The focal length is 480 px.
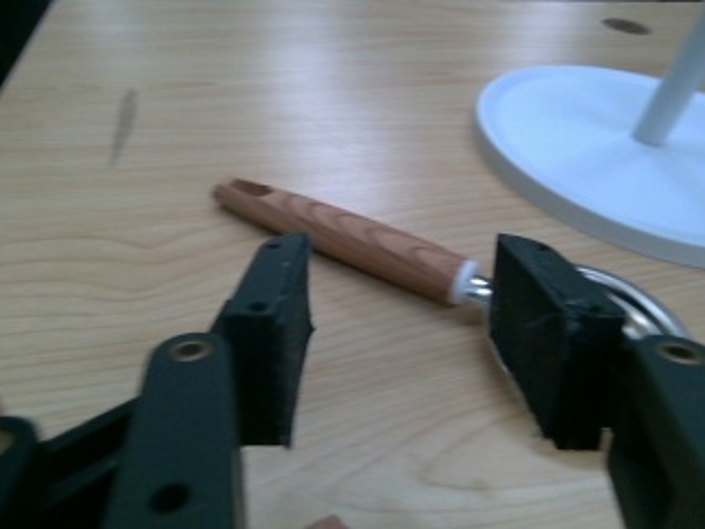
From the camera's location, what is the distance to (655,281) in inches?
8.34

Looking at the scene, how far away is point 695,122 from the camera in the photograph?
31.0cm

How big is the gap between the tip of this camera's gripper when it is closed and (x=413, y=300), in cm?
8.2

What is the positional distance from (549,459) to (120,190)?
0.213m

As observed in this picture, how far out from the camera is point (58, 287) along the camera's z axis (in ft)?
0.600

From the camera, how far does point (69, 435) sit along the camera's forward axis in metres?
0.065

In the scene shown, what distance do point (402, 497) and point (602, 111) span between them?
0.931 feet

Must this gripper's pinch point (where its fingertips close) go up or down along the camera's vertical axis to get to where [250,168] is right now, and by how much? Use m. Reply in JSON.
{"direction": "up", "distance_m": 0.052}

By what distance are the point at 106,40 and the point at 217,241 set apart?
247 mm

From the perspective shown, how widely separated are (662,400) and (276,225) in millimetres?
165

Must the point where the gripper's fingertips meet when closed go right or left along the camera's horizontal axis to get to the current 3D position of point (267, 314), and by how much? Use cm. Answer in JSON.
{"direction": "left", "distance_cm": 2.4}

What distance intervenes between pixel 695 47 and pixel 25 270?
333 millimetres

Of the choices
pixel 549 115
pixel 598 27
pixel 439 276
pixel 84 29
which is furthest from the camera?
pixel 598 27

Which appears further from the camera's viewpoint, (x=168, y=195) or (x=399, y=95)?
(x=399, y=95)

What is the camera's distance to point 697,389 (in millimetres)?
62

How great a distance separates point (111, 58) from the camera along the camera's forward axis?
33.3 centimetres

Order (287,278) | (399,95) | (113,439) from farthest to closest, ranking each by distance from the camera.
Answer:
(399,95) > (287,278) > (113,439)

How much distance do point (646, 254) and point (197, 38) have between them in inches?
13.49

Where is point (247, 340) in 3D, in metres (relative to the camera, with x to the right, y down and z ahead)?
(-0.017, 0.012, 0.077)

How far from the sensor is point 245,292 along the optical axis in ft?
0.273

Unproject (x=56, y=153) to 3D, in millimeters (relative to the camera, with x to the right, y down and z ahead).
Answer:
(-153, -58, 247)

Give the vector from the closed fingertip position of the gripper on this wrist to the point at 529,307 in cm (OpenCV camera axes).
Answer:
(2.2, 0.6, -2.3)

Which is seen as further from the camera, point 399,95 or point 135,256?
point 399,95

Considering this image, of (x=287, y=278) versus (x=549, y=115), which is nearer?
(x=287, y=278)

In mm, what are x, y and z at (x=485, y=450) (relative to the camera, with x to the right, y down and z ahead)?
(42, 58, 149)

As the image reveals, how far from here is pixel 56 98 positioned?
0.287 meters

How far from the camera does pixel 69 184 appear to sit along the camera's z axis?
22.9 centimetres
